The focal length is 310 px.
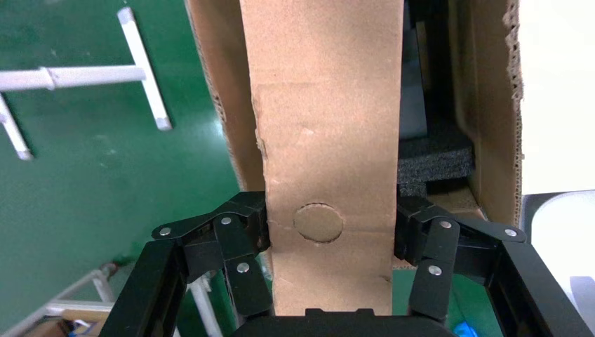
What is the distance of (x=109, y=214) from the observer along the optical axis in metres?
1.71

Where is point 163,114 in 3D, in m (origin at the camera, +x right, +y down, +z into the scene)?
(-0.592, -0.252, 1.333)

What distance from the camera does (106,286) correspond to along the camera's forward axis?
70.36 inches

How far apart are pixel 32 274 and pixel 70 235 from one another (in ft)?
2.12

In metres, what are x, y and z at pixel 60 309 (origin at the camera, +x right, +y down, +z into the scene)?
(-1.114, 0.643, 1.419)

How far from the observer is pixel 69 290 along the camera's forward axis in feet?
5.53

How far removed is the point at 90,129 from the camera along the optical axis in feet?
4.92

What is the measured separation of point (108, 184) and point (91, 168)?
0.12 meters

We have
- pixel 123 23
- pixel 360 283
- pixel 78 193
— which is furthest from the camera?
pixel 78 193

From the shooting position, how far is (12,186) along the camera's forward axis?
1.82m

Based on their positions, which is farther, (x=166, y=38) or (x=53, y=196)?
(x=53, y=196)

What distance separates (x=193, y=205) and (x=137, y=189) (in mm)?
321

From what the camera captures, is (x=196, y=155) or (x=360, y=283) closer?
(x=360, y=283)

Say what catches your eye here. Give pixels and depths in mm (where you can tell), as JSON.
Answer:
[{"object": "small box", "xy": [322, 105]}, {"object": "large box", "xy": [491, 105]}, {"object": "black foam block", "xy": [432, 152], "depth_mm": 413}]

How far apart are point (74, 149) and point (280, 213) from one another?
6.124 feet

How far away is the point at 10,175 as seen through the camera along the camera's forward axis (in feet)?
5.86

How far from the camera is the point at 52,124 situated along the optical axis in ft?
5.10

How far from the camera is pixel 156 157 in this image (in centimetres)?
146.3
